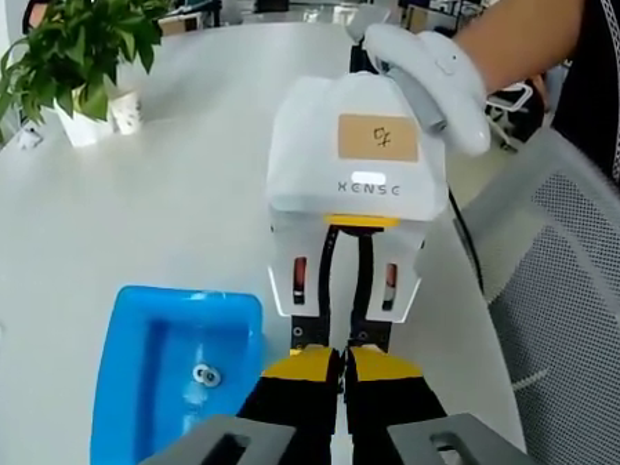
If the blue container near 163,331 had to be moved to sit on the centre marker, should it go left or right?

right

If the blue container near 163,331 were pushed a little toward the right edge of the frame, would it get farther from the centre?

no

